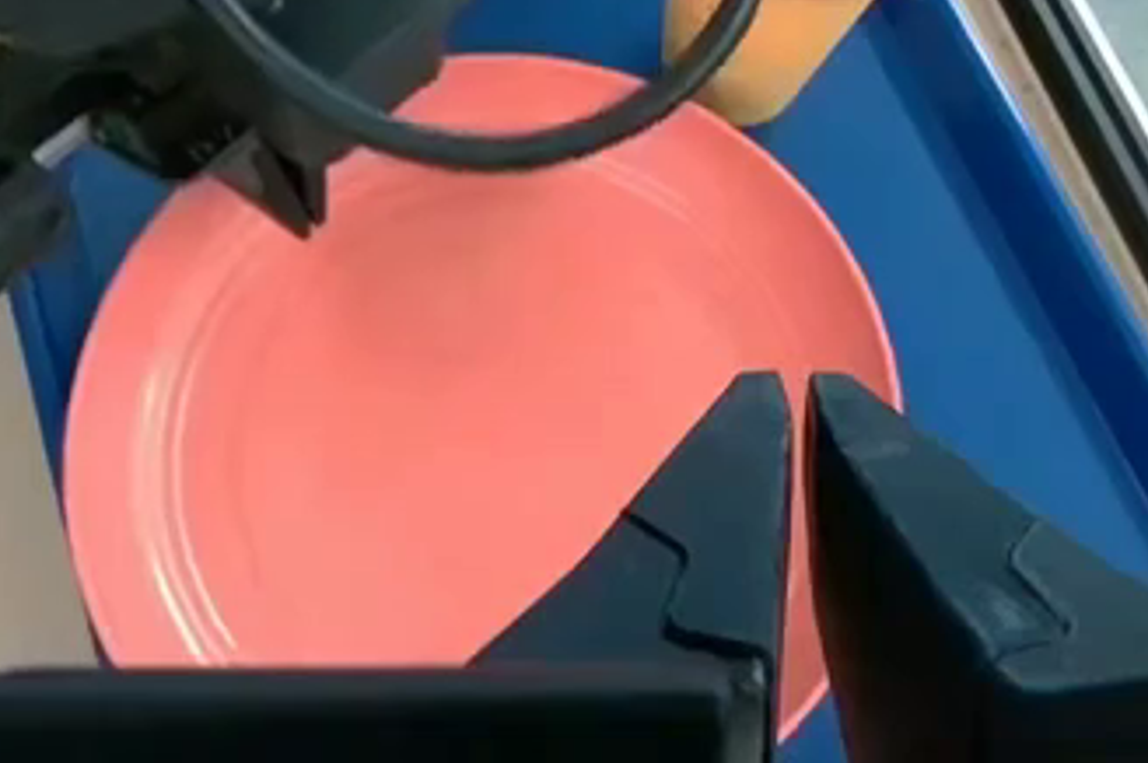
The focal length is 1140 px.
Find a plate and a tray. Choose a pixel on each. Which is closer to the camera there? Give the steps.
Plate: at (383, 404), depth ≈ 37.9 cm
Tray: at (1037, 386), depth ≈ 44.7 cm
Compare the depths: 37.9 < 44.7
Answer: plate
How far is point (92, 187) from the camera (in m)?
0.400
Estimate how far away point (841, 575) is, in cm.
8.5
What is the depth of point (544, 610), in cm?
6.4
